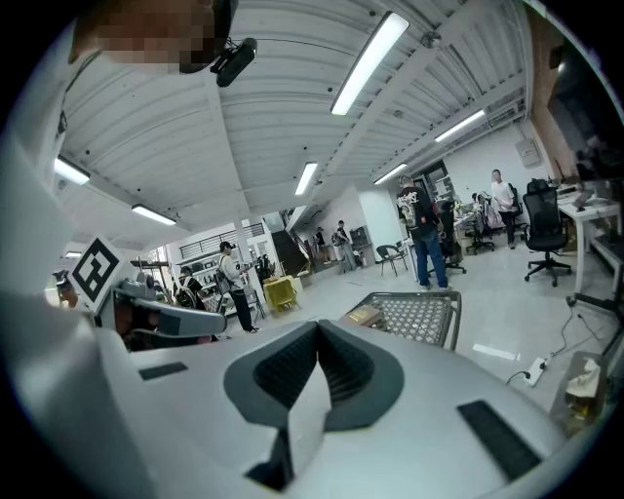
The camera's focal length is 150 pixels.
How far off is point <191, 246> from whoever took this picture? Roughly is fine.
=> Roughly 360 cm.
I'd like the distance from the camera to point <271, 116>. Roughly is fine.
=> 149 cm or so.
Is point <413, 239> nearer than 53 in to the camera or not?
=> No.
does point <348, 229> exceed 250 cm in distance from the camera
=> Yes.
